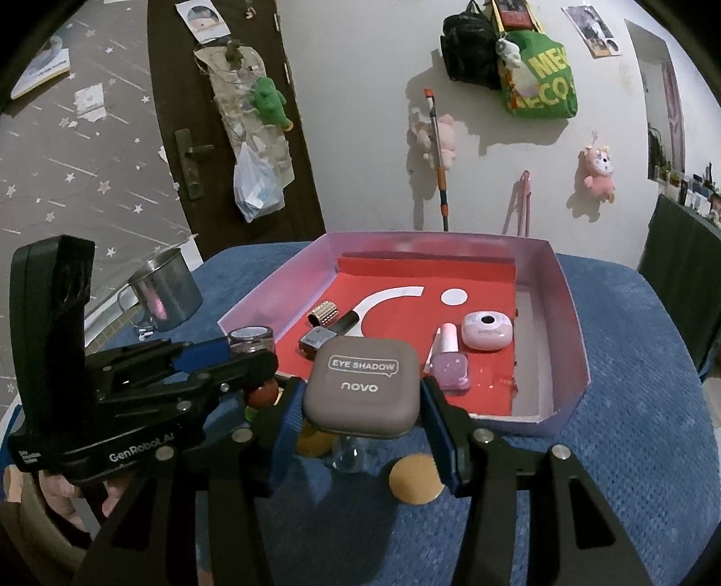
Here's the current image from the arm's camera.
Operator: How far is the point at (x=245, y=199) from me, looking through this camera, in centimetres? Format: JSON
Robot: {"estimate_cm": 87.3}
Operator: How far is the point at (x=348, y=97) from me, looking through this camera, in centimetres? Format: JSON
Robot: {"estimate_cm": 102.0}
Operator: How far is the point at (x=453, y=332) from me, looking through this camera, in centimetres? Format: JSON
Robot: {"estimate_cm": 25.6}
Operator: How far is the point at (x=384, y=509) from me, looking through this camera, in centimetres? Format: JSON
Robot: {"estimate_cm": 15.4}
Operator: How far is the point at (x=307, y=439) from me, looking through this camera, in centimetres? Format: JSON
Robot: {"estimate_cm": 19.5}
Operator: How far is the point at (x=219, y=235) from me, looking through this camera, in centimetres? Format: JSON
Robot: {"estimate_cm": 87.3}
